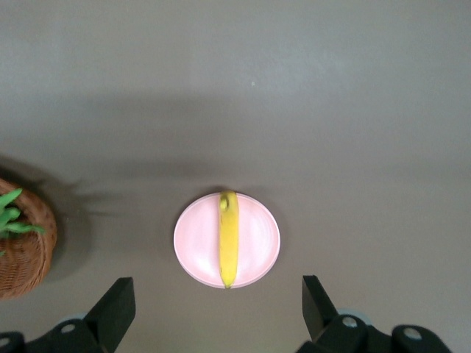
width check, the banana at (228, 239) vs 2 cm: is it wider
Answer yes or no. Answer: yes
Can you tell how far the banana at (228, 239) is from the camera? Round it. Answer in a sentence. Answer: Seen from the camera, the banana at (228, 239) lies at a depth of 51 cm.
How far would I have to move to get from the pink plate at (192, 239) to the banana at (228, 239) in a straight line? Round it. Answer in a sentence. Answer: Measured point to point, the pink plate at (192, 239) and the banana at (228, 239) are 8 cm apart.
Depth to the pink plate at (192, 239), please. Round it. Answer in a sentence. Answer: The pink plate at (192, 239) is at a depth of 54 cm.
